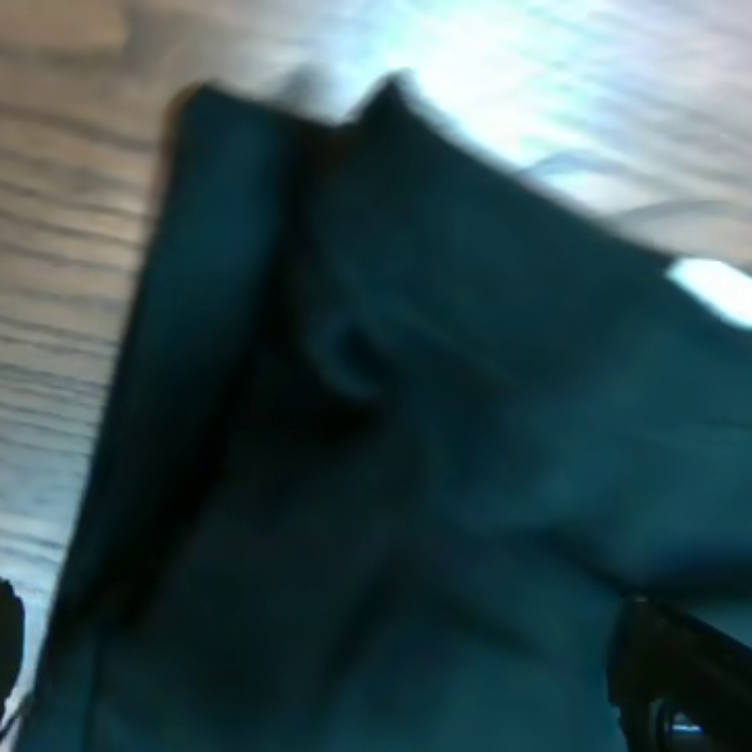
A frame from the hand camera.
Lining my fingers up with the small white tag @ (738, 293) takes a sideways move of 10.9 cm right.
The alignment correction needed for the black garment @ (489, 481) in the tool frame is 4.6 cm right and 3.4 cm down.
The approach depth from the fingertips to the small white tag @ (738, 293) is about 9.7 cm.
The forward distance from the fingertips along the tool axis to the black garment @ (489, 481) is 8.2 cm.
